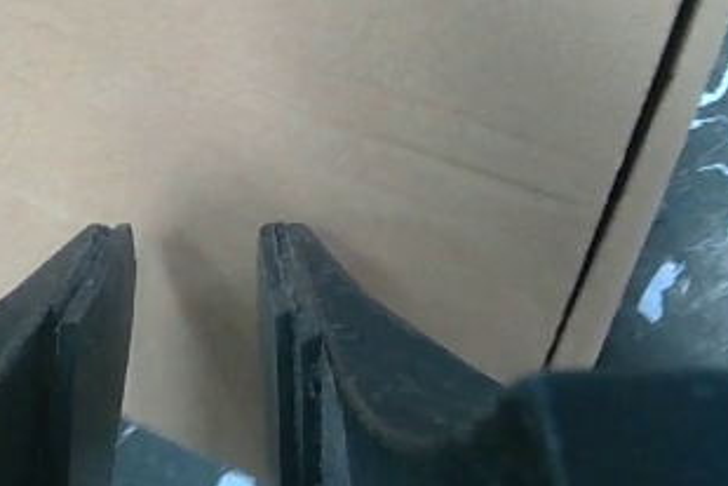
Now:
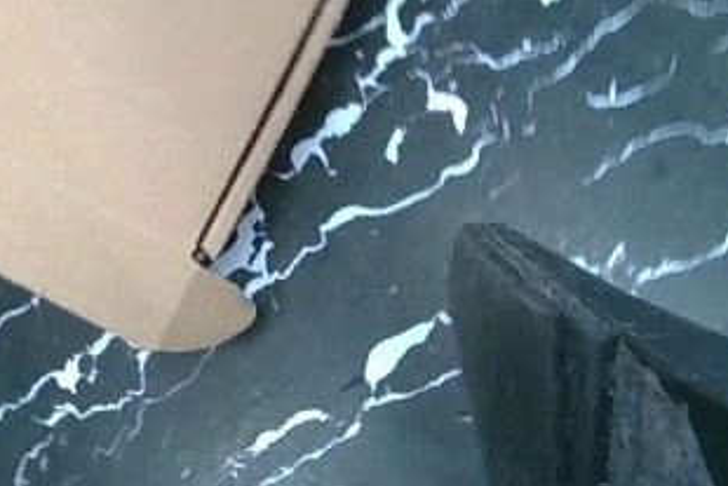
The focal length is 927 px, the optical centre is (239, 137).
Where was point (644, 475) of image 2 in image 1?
on the gripper
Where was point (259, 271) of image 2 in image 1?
hidden
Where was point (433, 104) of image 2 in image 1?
out of view
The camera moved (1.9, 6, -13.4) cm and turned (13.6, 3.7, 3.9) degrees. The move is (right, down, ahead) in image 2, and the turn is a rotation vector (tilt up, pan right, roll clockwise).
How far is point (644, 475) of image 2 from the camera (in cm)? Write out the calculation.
In image 1: it moves with the camera, so can't triangulate
Depth by eye ~ 8.3 cm
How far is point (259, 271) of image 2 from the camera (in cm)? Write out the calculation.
In image 1: hidden, so can't triangulate
Depth by eye ~ 29.9 cm
